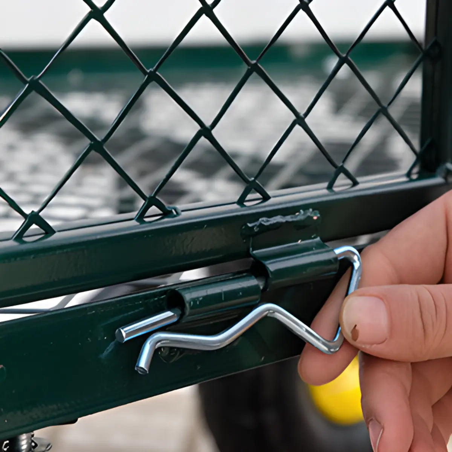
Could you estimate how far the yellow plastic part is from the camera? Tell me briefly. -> Looks like 459 mm.
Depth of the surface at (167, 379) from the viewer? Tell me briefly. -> 244 mm, roughly.
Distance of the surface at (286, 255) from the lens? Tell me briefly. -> About 259 mm from the camera.
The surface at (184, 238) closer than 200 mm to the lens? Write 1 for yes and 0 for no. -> 0
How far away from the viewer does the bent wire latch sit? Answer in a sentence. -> The bent wire latch sits about 240 mm away.
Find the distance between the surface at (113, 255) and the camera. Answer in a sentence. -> It's roughly 242 mm from the lens.
